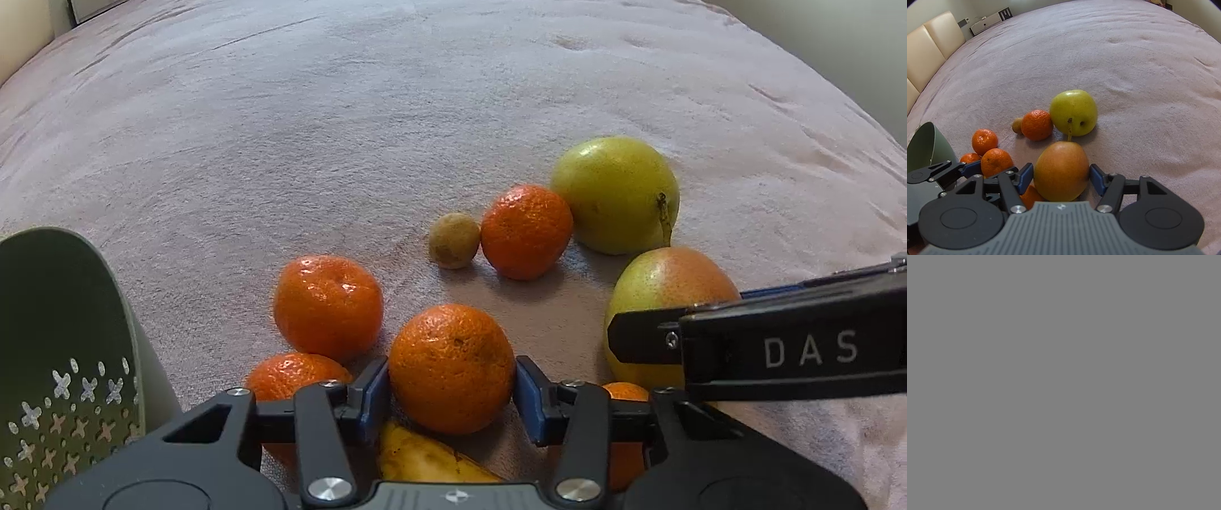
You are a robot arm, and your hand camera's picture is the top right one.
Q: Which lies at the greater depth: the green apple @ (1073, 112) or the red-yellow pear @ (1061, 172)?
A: The green apple.
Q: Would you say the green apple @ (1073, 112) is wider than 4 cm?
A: Yes.
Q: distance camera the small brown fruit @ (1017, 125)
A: 22.2 cm.
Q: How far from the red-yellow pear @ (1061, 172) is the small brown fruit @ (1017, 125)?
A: 13.3 cm.
